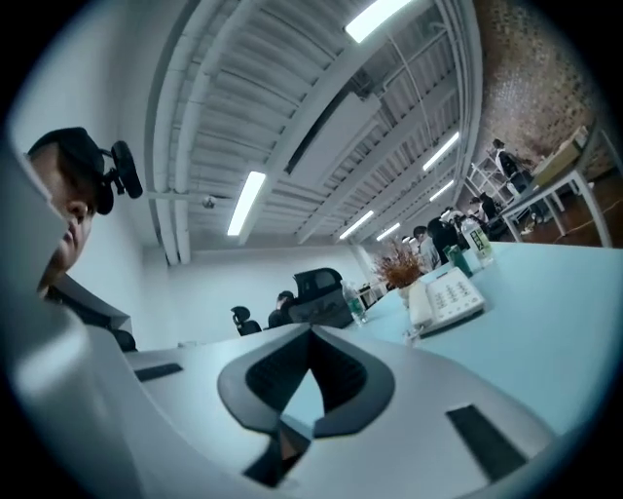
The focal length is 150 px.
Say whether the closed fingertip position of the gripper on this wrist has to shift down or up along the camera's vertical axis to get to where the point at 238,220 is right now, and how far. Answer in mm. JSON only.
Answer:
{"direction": "up", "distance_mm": 453}

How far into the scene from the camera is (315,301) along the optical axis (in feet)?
2.545

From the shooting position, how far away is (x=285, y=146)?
1.580 meters

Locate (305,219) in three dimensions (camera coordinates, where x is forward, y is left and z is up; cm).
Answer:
(382.6, 18.2, 74.4)

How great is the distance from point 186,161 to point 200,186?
3.287 feet

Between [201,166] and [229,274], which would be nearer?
[201,166]

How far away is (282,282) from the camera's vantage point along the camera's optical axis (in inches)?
129.42

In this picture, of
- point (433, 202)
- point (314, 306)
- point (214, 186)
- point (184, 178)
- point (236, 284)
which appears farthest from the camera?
point (433, 202)

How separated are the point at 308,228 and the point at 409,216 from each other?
12.131 ft

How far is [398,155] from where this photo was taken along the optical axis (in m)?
2.845

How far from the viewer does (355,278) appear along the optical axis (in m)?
4.653

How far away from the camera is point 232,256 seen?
291.0 centimetres

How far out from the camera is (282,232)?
3907mm

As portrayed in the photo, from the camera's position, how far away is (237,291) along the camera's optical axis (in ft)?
8.634

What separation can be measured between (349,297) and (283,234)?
3.515 m

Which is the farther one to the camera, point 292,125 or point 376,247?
point 376,247

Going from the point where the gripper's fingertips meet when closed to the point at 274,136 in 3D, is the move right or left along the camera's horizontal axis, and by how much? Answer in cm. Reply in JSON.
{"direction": "left", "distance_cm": 52.3}

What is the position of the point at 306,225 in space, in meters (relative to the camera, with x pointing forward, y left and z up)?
(3.864, 0.157, 0.594)

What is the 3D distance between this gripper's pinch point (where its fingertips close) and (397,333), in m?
0.385

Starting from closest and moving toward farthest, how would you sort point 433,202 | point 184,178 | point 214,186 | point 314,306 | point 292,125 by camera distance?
point 314,306 < point 184,178 < point 292,125 < point 214,186 < point 433,202

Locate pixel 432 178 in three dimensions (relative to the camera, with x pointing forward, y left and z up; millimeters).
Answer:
(3790, -3978, 2282)

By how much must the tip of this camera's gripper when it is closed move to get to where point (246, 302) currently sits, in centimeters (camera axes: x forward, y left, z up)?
(252.6, 126.3, -100.9)

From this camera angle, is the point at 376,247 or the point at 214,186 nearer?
the point at 214,186

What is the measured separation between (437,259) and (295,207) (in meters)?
2.798

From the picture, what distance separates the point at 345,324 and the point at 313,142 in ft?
6.511

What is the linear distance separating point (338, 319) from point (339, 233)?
4288 millimetres

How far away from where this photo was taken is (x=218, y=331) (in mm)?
2091
